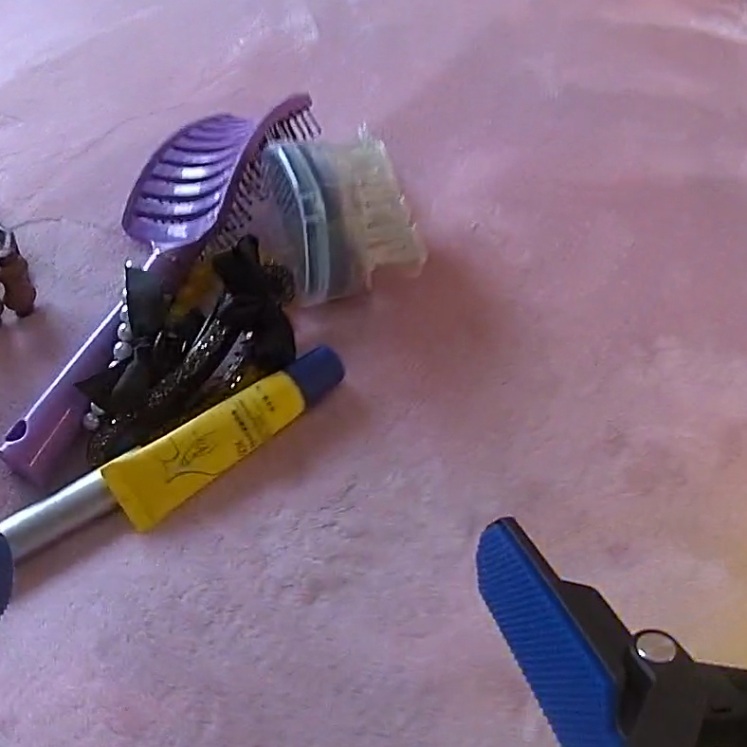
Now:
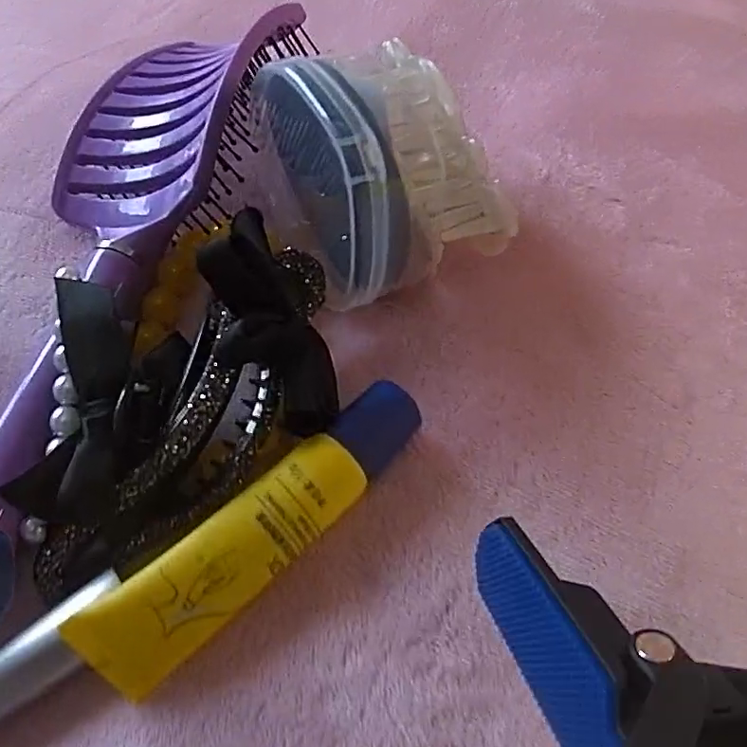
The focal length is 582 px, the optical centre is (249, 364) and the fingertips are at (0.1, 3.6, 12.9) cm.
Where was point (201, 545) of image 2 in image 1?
[196, 426]
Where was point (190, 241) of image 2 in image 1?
[212, 254]
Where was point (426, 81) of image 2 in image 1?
[377, 157]
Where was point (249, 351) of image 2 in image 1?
[238, 317]
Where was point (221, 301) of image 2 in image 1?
[227, 291]
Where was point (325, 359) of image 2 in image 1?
[289, 332]
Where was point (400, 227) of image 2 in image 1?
[340, 252]
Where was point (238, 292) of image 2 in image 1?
[236, 283]
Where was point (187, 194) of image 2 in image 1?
[213, 225]
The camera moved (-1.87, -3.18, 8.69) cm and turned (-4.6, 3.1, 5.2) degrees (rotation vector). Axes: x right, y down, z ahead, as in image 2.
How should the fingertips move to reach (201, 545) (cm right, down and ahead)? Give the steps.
Match in image 1: (196, 426)
Lens distortion: small
Without the rotation = (196, 426) rotated by (4.6, -3.1, -5.2) degrees = (168, 385)
Disparity in y = 385 − 545 = -160 px
Pixels from centre = 385 − 364 = 21 px
Depth = (focal length × move down − pixels from centre × move ahead) / disparity = (582 × (-3.18) − 21 × 8.69) / (-160) = (-1850.76 − 182.49) / (-160) = -2033.25 / (-160) = 12.7 cm
Right of the camera ≈ -1.1 cm
Down from the camera ≈ 4.1 cm
From the fingertips = (right, down, depth) − fingertips = (-1.1, 4.1, 12.7) − (0.1, 3.6, 12.9) = (-1.2, 0.5, -0.2) cm
Is that point where the fingertips would close? yes
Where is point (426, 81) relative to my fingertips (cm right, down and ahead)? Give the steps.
Match in image 1: (377, 157)
Lens distortion: too large to triangulate
Depth ≈ 14.8 cm
Right of the camera ≈ 5.1 cm
Down from the camera ≈ -8.1 cm
From the fingertips = (right, down, depth) − fingertips = (5.1, -8.1, 14.8) − (0.1, 3.6, 12.9) = (5.0, -11.7, 1.9) cm
Is that point where the fingertips would close? no
